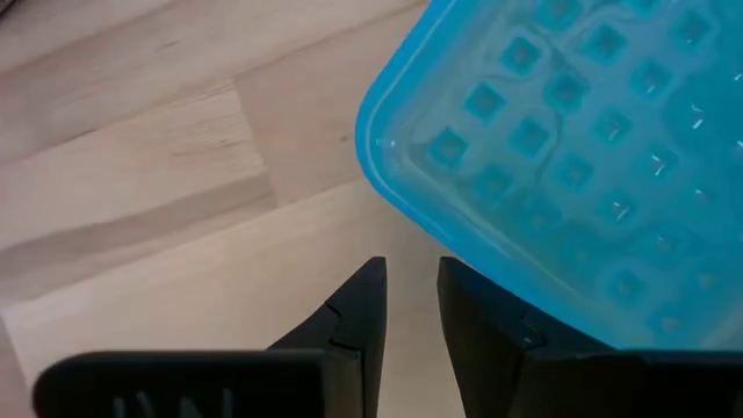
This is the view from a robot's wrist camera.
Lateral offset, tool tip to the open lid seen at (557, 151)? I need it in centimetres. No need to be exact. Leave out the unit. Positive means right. 5
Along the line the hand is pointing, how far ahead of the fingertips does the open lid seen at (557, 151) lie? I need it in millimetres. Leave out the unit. 23
